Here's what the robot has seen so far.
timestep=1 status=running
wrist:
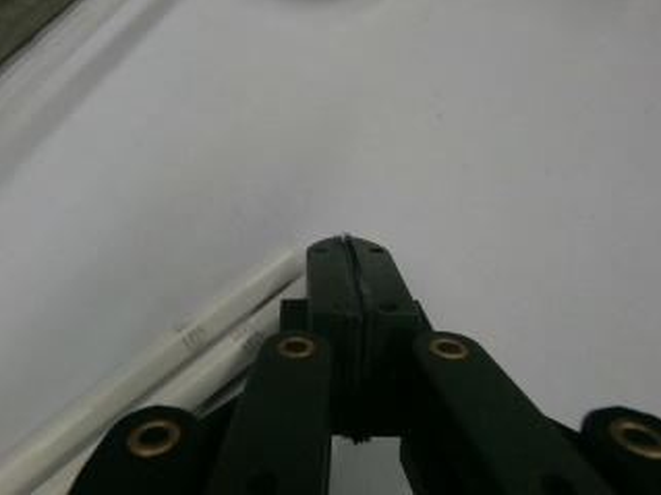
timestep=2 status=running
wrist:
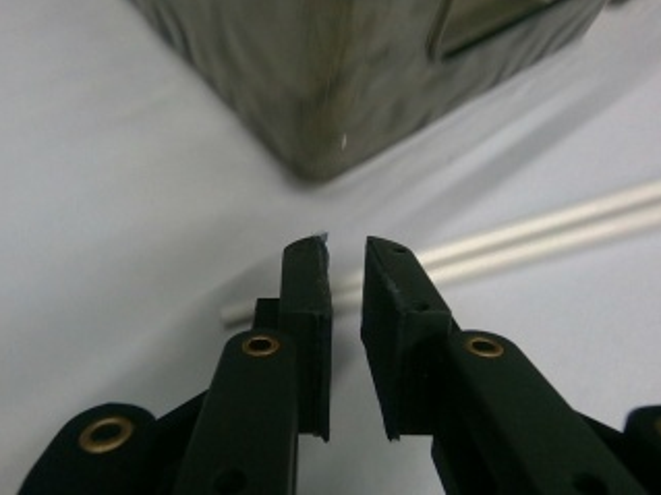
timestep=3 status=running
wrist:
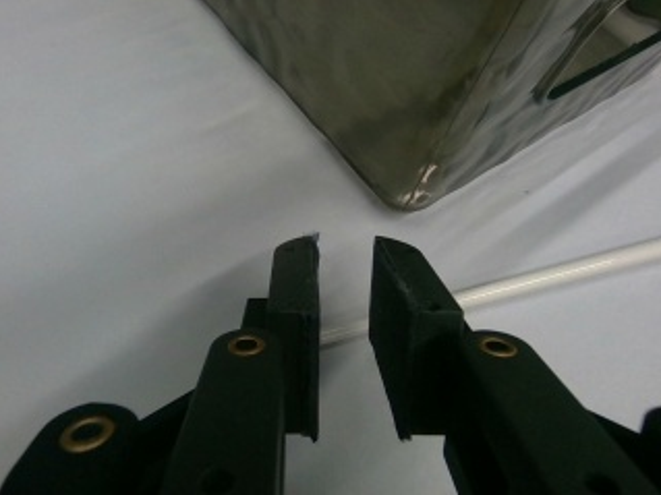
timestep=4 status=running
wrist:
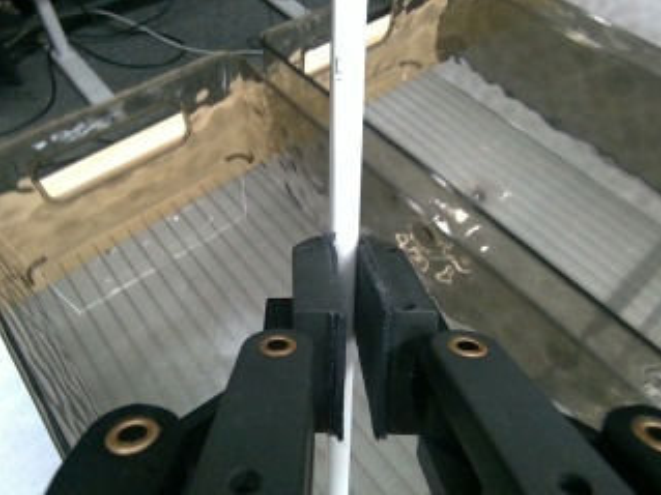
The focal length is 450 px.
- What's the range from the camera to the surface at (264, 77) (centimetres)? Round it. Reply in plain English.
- Roughly 24 centimetres from the viewpoint.
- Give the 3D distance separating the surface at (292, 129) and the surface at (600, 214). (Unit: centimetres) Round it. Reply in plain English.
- Around 20 centimetres, point to point.
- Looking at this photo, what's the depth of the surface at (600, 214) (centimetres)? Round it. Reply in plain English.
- I'd say 29 centimetres.
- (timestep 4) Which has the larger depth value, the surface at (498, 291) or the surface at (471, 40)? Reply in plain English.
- Looks like the surface at (471, 40).
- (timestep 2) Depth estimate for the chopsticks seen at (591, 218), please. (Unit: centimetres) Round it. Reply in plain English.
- I'd estimate 15 centimetres.
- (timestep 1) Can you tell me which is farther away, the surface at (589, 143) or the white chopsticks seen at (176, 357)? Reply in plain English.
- My answer is the surface at (589, 143).
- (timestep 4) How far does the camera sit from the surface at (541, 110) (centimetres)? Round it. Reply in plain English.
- I'd say 33 centimetres.
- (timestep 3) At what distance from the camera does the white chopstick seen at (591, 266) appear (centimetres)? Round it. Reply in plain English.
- The depth is 15 centimetres.
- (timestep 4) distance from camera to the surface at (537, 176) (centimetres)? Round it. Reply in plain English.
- Looks like 30 centimetres.
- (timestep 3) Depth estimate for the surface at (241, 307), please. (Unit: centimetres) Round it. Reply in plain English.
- Approximately 12 centimetres.
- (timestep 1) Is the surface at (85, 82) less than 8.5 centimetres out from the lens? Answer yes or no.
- no
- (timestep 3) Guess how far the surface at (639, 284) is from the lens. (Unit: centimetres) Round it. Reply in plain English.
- Maybe 15 centimetres.
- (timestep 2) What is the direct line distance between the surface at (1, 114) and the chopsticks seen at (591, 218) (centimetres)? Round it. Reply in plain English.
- About 19 centimetres.
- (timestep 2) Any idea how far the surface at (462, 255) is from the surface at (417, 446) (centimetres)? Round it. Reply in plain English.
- That's roughly 6 centimetres.
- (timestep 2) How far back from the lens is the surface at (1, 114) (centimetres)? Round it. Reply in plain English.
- The depth is 14 centimetres.
